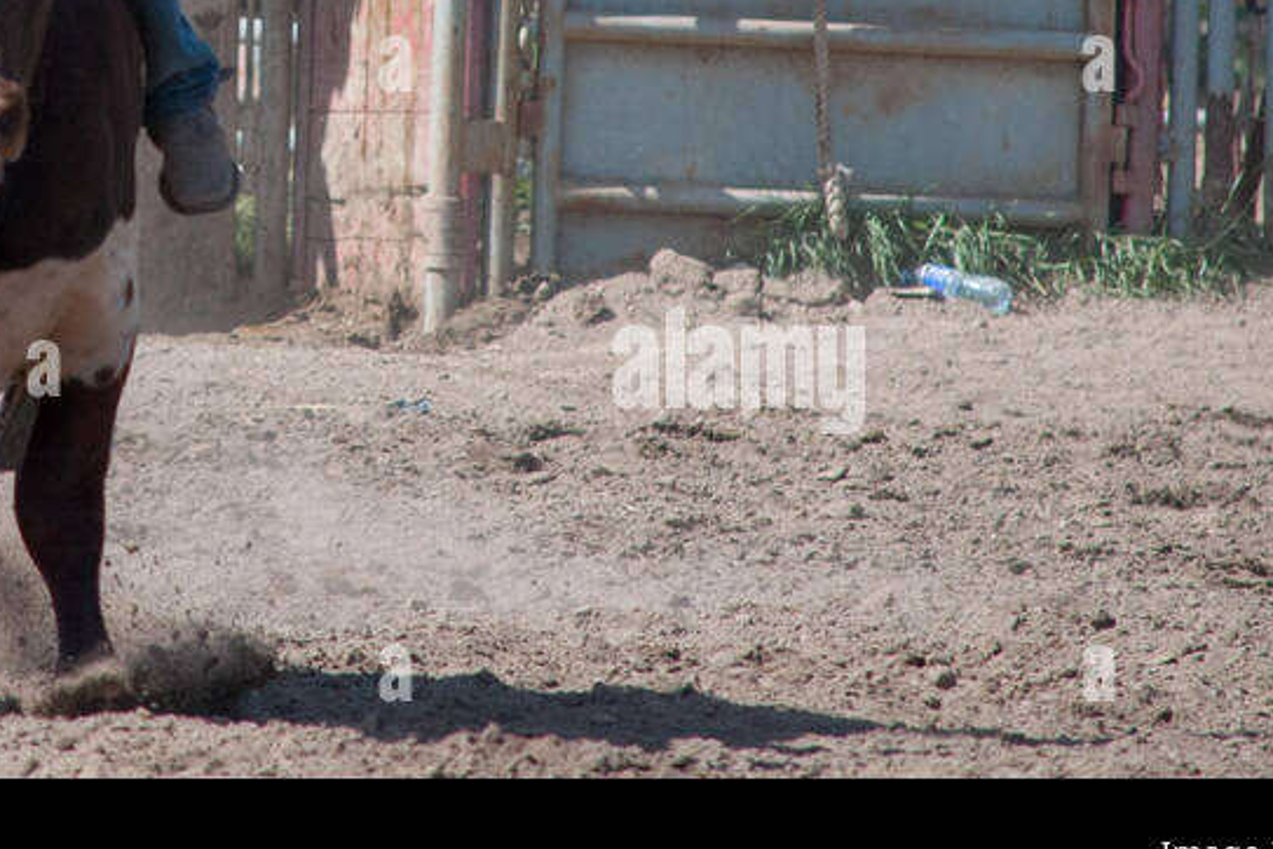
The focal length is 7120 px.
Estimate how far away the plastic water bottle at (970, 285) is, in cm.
1737.5
